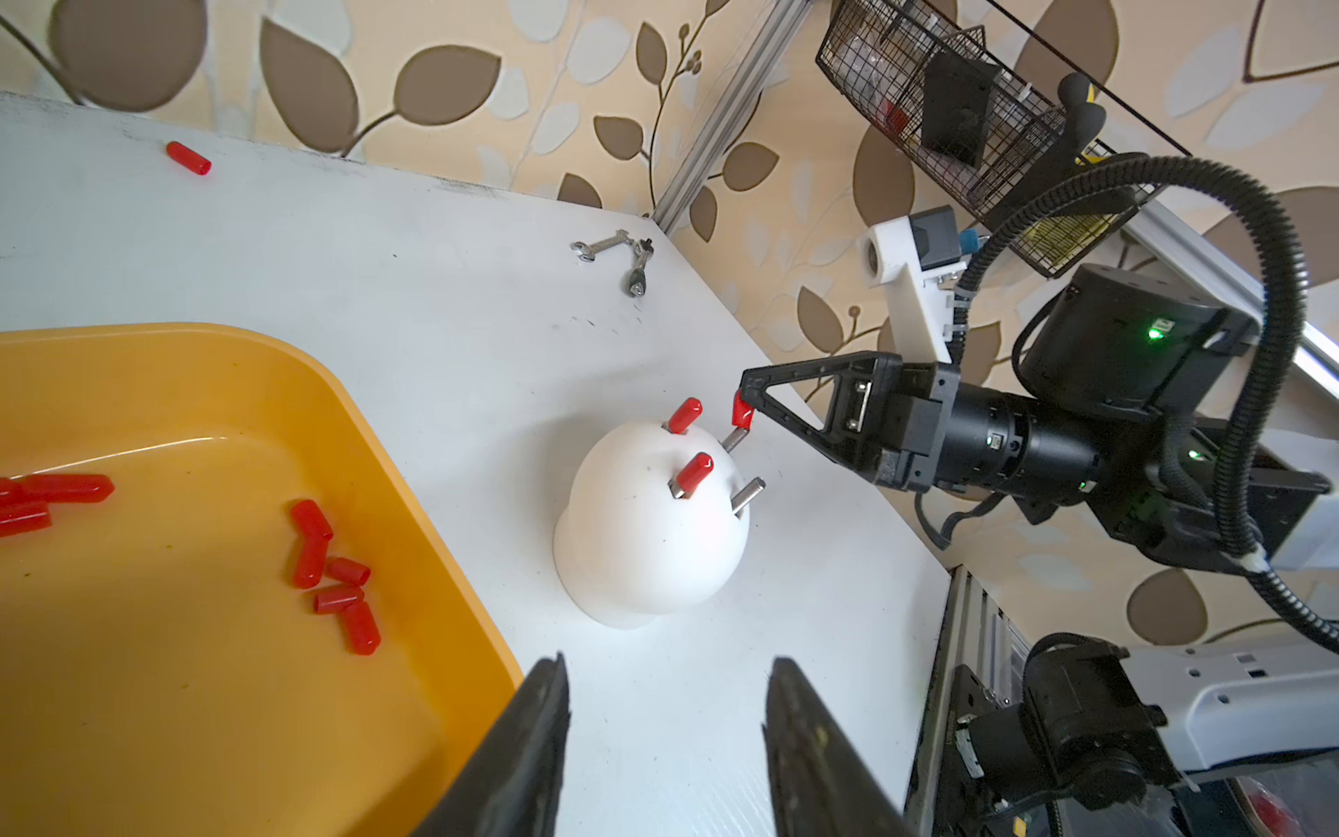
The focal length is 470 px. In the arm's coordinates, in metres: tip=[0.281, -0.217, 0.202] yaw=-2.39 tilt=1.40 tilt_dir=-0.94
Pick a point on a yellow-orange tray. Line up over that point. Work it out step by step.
Yellow-orange tray: at (180, 689)
Spot straight below the gripper: below the picture
Gap right in the picture: about -0.110 m
Gap up in the picture: about 0.039 m
Picture right, in the arm's axes = (cos(yaw), sin(yaw)) = (cos(-2.39), sin(-2.39)) = (-0.731, -0.683)
Picture up, in the arm's axes = (-sin(yaw), cos(yaw)) = (0.683, -0.731)
Move = gap right * picture right + gap up * picture up = -0.110 * (-0.731, -0.683) + 0.039 * (0.683, -0.731) = (0.107, 0.047) m
Target = tip + move = (0.281, -0.217) + (0.107, 0.047) = (0.388, -0.170) m
Distance to move = sqrt(0.107^2 + 0.047^2) = 0.117 m
Lined up to begin with (within 0.02 m)? 0.117 >= 0.02, so no
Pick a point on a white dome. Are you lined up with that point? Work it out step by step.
White dome: at (637, 572)
Spot straight below the gripper: below the picture
Gap right in the picture: about 0.052 m
Gap up in the picture: about 0.106 m
Picture right, in the arm's axes = (cos(yaw), sin(yaw)) = (cos(-2.39), sin(-2.39)) = (-0.731, -0.683)
Picture up, in the arm's axes = (-sin(yaw), cos(yaw)) = (0.683, -0.731)
Move = gap right * picture right + gap up * picture up = 0.052 * (-0.731, -0.683) + 0.106 * (0.683, -0.731) = (0.034, -0.113) m
Target = tip + move = (0.281, -0.217) + (0.034, -0.113) = (0.315, -0.330) m
Distance to move = sqrt(0.034^2 + (-0.113)^2) = 0.118 m
Lined up (within 0.02 m)? 0.118 >= 0.02, so no
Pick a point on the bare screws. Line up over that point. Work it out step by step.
Bare screws: at (747, 498)
Spot straight below the gripper: below the picture
Gap right in the picture: about 0.098 m
Gap up in the picture: about 0.143 m
Picture right, in the arm's axes = (cos(yaw), sin(yaw)) = (cos(-2.39), sin(-2.39)) = (-0.731, -0.683)
Picture up, in the arm's axes = (-sin(yaw), cos(yaw)) = (0.683, -0.731)
Move = gap right * picture right + gap up * picture up = 0.098 * (-0.731, -0.683) + 0.143 * (0.683, -0.731) = (0.026, -0.171) m
Target = tip + move = (0.281, -0.217) + (0.026, -0.171) = (0.307, -0.388) m
Distance to move = sqrt(0.026^2 + (-0.171)^2) = 0.173 m
Lined up to begin with (within 0.02 m)? 0.173 >= 0.02, so no
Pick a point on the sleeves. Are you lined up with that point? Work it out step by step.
Sleeves: at (310, 565)
Spot straight below the gripper: below the picture
Gap right in the picture: about -0.094 m
Gap up in the picture: about 0.093 m
Picture right, in the arm's axes = (cos(yaw), sin(yaw)) = (cos(-2.39), sin(-2.39)) = (-0.731, -0.683)
Picture up, in the arm's axes = (-sin(yaw), cos(yaw)) = (0.683, -0.731)
Move = gap right * picture right + gap up * picture up = -0.094 * (-0.731, -0.683) + 0.093 * (0.683, -0.731) = (0.132, -0.004) m
Target = tip + move = (0.281, -0.217) + (0.132, -0.004) = (0.413, -0.221) m
Distance to move = sqrt(0.132^2 + (-0.004)^2) = 0.132 m
Lined up (within 0.02 m)? 0.132 >= 0.02, so no
